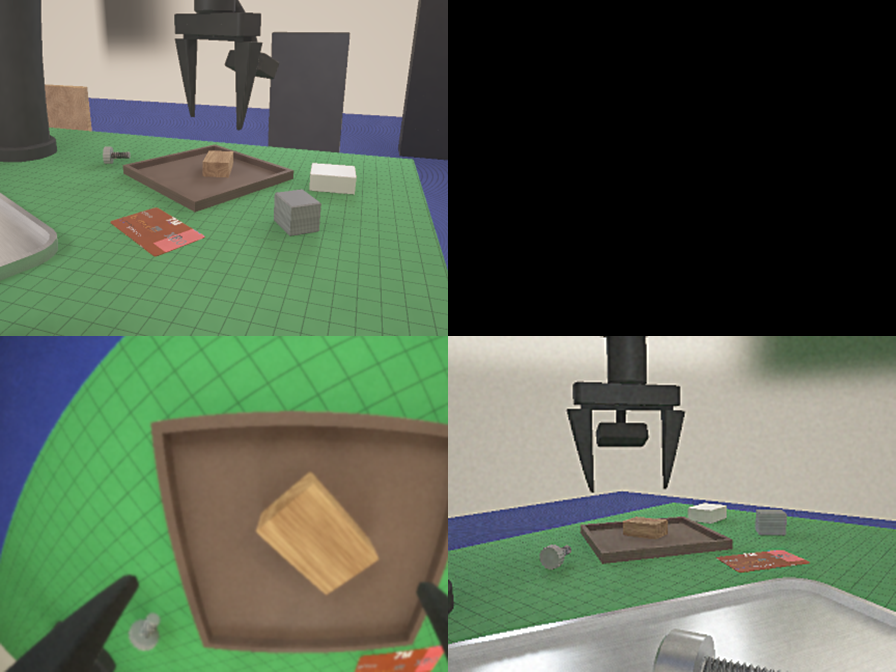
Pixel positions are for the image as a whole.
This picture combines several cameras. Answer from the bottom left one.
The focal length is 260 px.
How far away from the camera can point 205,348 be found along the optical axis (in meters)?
0.108

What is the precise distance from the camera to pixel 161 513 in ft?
0.485

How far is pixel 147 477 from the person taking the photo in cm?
14.1

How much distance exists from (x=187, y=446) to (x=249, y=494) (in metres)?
0.039

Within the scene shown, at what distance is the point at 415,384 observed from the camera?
8.8cm

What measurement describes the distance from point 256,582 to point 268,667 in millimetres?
101

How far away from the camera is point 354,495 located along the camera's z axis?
11.3cm

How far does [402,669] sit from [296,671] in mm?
102

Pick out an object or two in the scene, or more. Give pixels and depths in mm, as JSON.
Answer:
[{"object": "tray", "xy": [361, 475], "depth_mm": 109}, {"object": "card", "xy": [395, 666], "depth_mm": 157}, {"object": "block", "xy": [317, 535], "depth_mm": 105}, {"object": "bolt", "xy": [144, 633], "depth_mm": 174}]

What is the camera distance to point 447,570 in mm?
115

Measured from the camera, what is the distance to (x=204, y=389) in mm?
116

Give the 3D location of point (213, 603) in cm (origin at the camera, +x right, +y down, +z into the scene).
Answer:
(-0.9, 6.5, 16.2)

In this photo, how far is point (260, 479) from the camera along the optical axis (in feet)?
0.401

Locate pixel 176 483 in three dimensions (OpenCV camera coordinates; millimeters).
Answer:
(-25, -11, 134)

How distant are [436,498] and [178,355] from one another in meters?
0.150
